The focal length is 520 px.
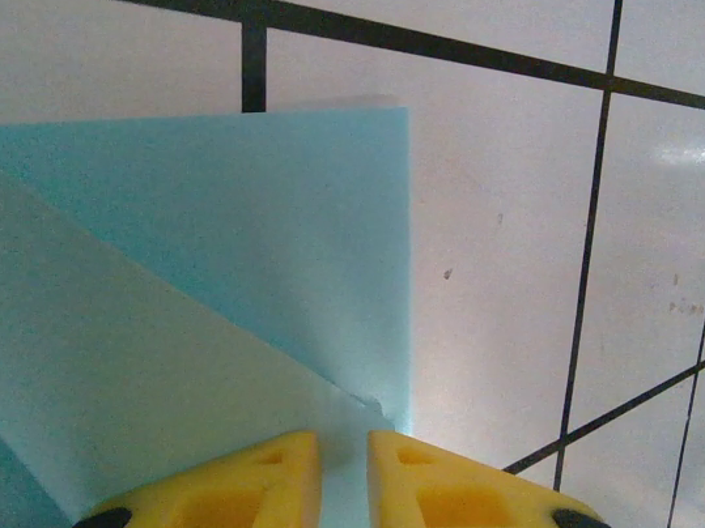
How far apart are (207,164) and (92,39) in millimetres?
20

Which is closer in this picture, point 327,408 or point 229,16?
point 229,16

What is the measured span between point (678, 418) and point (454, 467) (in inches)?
7.14

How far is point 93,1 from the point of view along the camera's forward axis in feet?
0.20

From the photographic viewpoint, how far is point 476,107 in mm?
104

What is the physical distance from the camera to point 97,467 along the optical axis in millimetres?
69

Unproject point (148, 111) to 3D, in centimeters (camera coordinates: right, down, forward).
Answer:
(-2.6, -2.0, 6.5)

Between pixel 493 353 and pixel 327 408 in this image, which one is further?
pixel 493 353

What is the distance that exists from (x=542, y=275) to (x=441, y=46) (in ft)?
0.21

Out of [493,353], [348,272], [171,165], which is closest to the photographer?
[171,165]

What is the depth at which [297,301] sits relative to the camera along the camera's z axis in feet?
0.28

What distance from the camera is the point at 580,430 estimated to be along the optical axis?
0.16 metres

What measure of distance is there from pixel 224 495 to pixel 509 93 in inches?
3.66

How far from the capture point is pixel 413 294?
10.3 cm

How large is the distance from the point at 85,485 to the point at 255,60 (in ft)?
0.21

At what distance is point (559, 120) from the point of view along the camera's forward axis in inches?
4.81

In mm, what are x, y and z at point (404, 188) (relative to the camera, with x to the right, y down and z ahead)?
(10, -14, 96)

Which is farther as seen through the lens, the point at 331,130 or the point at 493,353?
the point at 493,353

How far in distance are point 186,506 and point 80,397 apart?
2.0cm

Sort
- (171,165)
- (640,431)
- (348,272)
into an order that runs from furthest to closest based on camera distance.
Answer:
(640,431)
(348,272)
(171,165)

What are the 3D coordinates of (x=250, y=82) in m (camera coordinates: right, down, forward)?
(-0.015, -0.026, 0.073)

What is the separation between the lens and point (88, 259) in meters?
0.06

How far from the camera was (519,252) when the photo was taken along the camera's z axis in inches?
4.81
